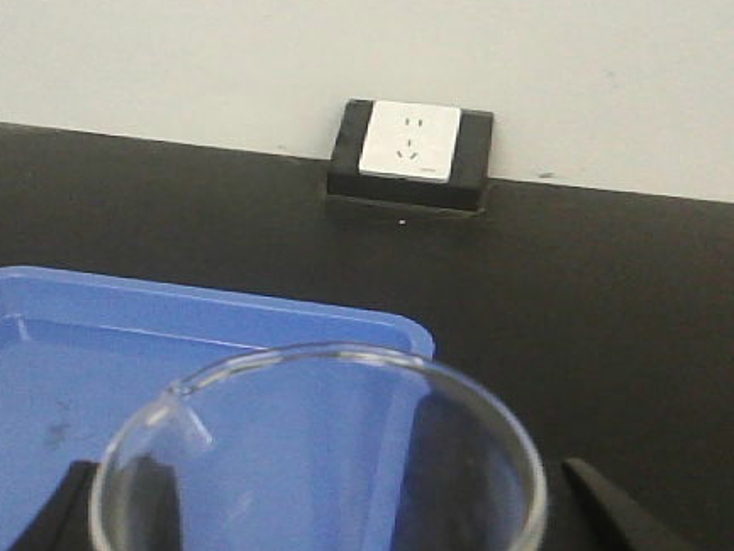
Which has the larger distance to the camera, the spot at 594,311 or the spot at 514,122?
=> The spot at 514,122
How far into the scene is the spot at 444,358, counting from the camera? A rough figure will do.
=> 57cm
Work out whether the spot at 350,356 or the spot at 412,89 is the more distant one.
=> The spot at 412,89
